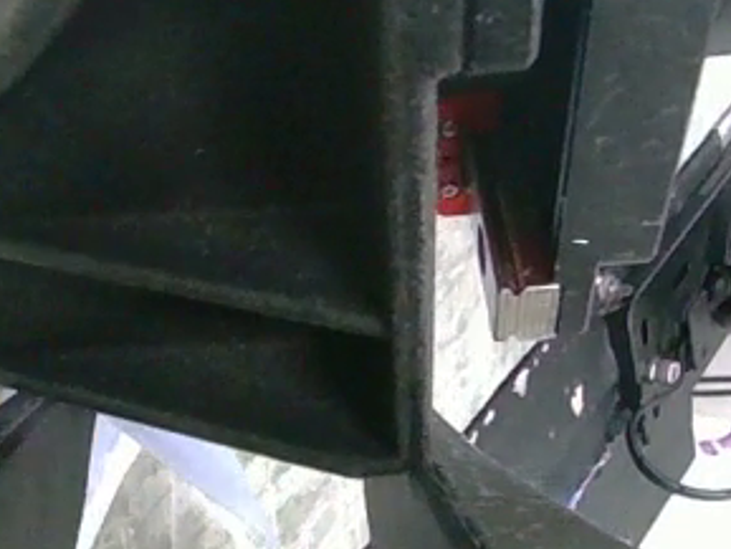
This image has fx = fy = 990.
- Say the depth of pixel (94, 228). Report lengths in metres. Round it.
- Roughly 0.10 metres from the viewpoint.
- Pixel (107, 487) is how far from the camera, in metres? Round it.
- About 0.20 metres.
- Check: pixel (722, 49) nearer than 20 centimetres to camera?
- yes
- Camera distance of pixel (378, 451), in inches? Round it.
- Roughly 4 inches.
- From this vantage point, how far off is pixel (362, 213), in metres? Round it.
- I'd estimate 0.09 metres.
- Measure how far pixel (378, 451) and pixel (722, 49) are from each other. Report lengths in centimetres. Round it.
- Around 5 centimetres, point to point.
